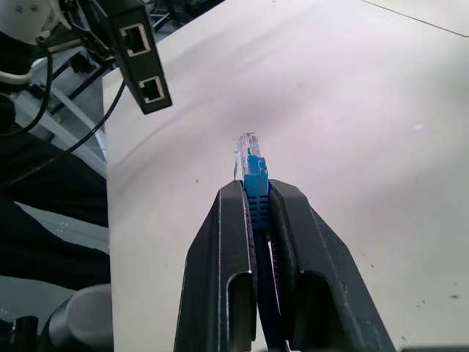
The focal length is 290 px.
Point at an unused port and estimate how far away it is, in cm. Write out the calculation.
Pixel: (137, 44)
Edges: (124, 43), (146, 36)
Apparent size = √((146 - 124)² + (43 - 36)²) = 23 px
True size ≈ 1.1 cm
Depth = focal length × true size / apparent size = 290 × 1.1 / 23 = 13.9 cm
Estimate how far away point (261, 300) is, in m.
0.07
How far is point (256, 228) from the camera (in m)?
0.08
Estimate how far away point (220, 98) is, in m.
0.34
